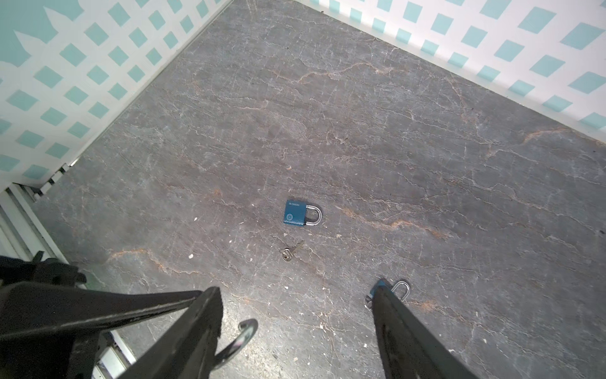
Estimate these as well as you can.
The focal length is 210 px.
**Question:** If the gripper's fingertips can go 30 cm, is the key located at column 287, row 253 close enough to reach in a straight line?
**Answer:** yes

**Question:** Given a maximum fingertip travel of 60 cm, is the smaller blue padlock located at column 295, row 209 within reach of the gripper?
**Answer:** yes

